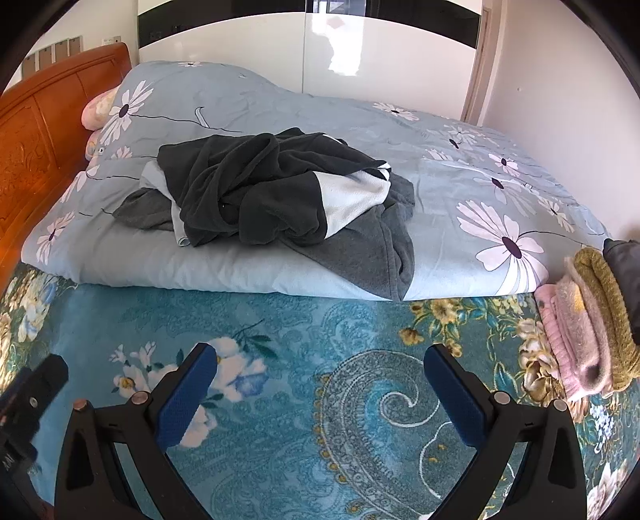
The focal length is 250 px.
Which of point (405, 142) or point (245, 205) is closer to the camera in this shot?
point (245, 205)

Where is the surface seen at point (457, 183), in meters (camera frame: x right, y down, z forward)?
(0.285, -0.189, 0.425)

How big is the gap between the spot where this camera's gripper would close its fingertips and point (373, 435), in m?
0.160

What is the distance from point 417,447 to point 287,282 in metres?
0.241

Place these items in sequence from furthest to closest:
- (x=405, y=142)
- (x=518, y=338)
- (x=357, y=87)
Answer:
(x=357, y=87)
(x=405, y=142)
(x=518, y=338)

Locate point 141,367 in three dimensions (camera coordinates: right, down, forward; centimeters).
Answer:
(-22.4, 11.7, 23.4)

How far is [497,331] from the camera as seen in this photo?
278mm

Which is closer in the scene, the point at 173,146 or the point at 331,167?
the point at 331,167

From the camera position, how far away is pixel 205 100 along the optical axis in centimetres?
56.2

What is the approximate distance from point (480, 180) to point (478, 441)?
22.62 inches

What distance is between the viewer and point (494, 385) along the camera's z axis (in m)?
0.232

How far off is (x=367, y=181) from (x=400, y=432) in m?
0.319

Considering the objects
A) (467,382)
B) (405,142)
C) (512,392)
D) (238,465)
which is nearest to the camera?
(467,382)

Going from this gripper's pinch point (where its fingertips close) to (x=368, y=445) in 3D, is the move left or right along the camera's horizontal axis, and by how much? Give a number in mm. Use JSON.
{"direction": "right", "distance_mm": 49}

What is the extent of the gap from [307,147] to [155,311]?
0.335m

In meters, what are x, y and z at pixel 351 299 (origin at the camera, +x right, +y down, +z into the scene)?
(0.041, 0.032, 0.314)

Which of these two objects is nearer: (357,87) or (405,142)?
(405,142)

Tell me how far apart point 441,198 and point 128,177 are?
26.27 inches

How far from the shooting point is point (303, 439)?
0.205 meters

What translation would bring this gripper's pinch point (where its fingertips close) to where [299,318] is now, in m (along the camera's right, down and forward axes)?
(-0.025, 0.016, 0.165)

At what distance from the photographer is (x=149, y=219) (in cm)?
32.1

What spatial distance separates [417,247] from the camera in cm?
30.9

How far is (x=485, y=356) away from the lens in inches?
10.15

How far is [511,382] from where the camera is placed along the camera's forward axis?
0.752ft

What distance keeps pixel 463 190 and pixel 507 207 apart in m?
0.111

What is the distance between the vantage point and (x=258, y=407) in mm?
223

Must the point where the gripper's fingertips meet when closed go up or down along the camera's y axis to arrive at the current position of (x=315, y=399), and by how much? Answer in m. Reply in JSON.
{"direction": "down", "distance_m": 0.093}
